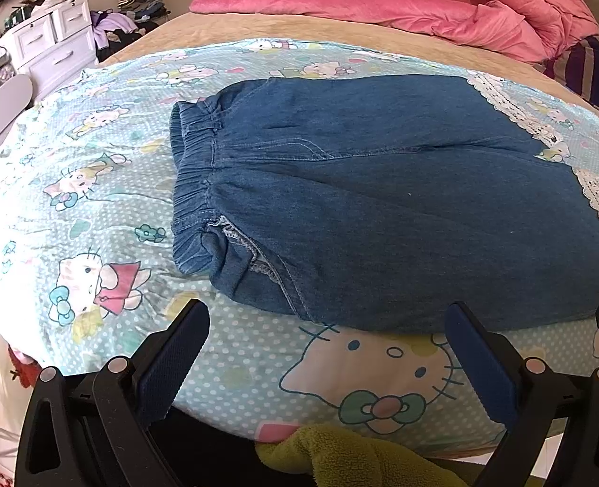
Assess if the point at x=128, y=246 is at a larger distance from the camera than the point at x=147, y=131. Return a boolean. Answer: false
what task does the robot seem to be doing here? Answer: It looks like it's handling or folding a pair of pants laid out on a bed.
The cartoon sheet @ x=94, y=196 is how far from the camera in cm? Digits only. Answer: 24.9
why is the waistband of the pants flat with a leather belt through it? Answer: The waistband is actually gathered and elastic-looking, with no belt in it.
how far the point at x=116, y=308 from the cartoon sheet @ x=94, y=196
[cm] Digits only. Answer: 14.3
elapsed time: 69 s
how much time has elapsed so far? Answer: 69 s have elapsed.
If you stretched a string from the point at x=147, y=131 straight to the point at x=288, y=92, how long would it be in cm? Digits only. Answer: 19.0
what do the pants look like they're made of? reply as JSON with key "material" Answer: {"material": "denim"}
